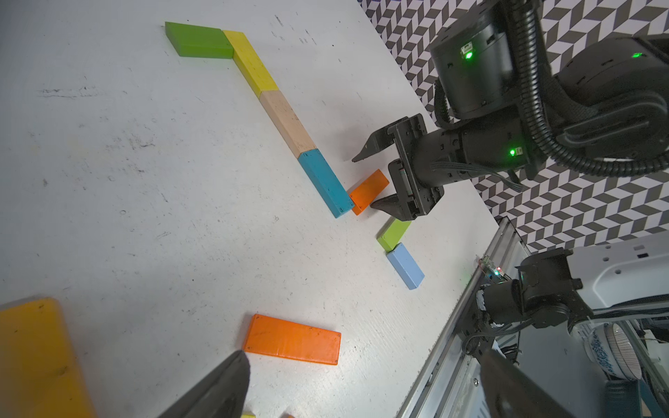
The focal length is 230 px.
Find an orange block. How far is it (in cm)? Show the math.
Pixel: (275, 337)
Opposite edges: (248, 332), (339, 347)
Apparent size = sqrt((339 - 248)^2 + (347 - 332)^2) = 92 px
Physical size ≈ 9.0 cm
Depth = focal length * physical size / apparent size = 230 * 9.0 / 92 = 22.5 cm
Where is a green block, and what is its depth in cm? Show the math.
Pixel: (196, 41)
Opposite edges: (196, 57), (200, 26)
Apparent size = sqrt((200 - 196)^2 + (57 - 26)^2) = 31 px
Physical size ≈ 3.7 cm
Depth = focal length * physical size / apparent size = 230 * 3.7 / 31 = 27.5 cm
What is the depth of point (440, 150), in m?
0.240
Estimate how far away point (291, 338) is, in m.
0.217
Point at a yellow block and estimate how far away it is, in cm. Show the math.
Pixel: (256, 74)
Opposite edges: (228, 30), (266, 90)
Apparent size = sqrt((266 - 228)^2 + (90 - 30)^2) = 71 px
Physical size ≈ 8.9 cm
Depth = focal length * physical size / apparent size = 230 * 8.9 / 71 = 28.8 cm
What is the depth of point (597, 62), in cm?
16.1
